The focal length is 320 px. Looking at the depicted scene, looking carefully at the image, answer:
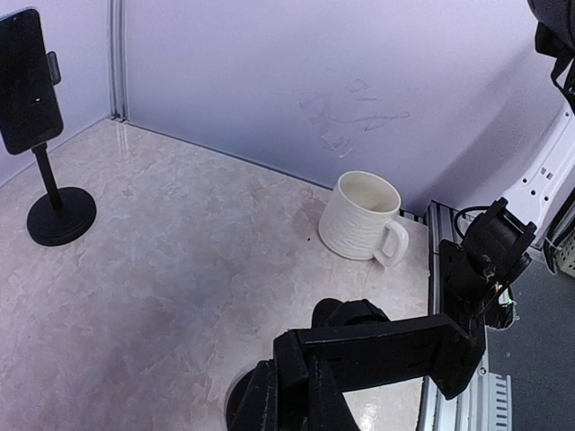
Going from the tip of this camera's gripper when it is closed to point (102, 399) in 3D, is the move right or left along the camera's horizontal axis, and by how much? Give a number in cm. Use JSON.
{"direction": "left", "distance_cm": 17.7}

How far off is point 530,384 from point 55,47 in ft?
3.107

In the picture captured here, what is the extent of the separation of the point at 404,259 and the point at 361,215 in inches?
4.84

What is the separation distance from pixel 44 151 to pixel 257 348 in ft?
1.134

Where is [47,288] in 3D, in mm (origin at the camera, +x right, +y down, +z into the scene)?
(-290, 87, 298)

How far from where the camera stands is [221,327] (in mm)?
320

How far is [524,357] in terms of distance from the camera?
32.9cm

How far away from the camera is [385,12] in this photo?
0.406 m

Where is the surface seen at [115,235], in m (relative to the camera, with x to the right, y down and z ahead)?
(-0.231, 0.026, 0.381)

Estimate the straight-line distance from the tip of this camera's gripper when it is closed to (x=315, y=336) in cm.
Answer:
1.4

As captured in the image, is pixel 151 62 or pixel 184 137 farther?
pixel 184 137

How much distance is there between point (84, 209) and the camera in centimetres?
38.7

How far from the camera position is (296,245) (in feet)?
1.415

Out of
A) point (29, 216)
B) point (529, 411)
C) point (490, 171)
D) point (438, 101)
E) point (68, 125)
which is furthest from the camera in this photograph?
point (68, 125)

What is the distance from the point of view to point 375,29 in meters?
0.429

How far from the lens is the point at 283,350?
9.3 centimetres

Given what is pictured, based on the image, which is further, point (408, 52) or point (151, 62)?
point (151, 62)

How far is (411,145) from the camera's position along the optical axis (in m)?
0.530

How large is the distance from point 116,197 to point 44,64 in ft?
0.803

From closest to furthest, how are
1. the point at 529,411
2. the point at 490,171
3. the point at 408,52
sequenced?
the point at 529,411 → the point at 408,52 → the point at 490,171

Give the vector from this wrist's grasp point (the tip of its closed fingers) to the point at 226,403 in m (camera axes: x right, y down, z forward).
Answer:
(-0.059, 0.125, 0.164)

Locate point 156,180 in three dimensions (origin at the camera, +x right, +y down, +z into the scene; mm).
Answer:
(-212, -57, 480)

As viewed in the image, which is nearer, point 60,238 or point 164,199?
point 60,238

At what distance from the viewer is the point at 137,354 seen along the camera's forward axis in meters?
0.275

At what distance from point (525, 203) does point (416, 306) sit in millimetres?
191

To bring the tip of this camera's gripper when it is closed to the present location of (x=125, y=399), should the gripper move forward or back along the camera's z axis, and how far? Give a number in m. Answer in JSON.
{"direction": "forward", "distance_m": 0.143}

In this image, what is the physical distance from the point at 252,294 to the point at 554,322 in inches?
19.62
